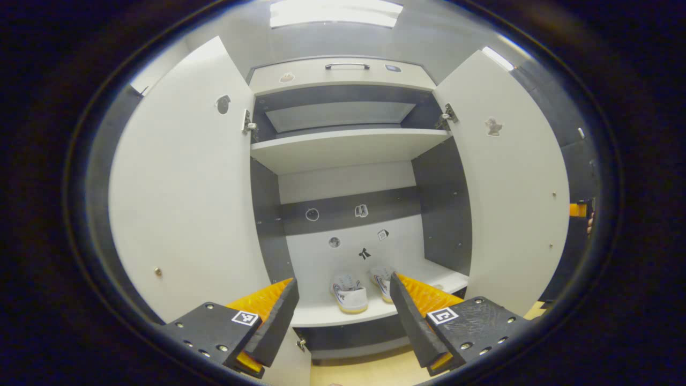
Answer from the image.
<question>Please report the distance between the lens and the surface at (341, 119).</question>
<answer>537 mm</answer>
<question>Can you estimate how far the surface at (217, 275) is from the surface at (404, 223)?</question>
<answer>581 mm</answer>
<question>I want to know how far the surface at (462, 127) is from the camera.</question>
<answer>301 mm</answer>
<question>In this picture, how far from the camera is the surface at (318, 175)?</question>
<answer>562 mm</answer>
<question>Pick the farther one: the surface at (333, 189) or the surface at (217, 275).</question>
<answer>The surface at (333, 189)</answer>
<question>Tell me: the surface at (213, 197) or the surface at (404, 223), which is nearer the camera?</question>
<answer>The surface at (213, 197)</answer>
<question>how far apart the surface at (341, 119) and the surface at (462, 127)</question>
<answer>390 mm</answer>
